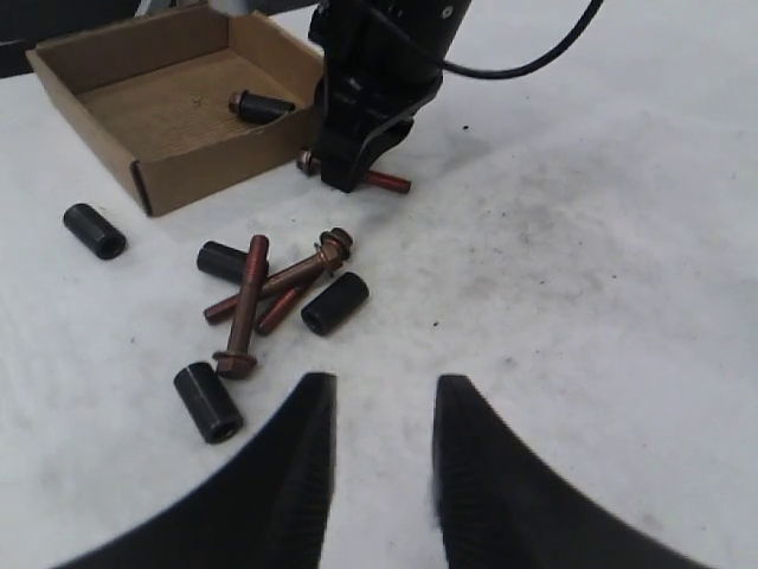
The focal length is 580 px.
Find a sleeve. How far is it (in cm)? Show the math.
Location: (334, 304)
Endpoints: (308, 328), (363, 281)
Span in the image = √((363 − 308)² + (328 − 281)²) = 72 px
True span ≈ 3.6 cm
Distance from the camera = focal length × true span ÷ span in the image = 580 × 3.6 ÷ 72 = 29.0 cm
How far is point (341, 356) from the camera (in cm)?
28.3
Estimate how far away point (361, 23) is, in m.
0.281
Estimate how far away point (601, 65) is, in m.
0.497
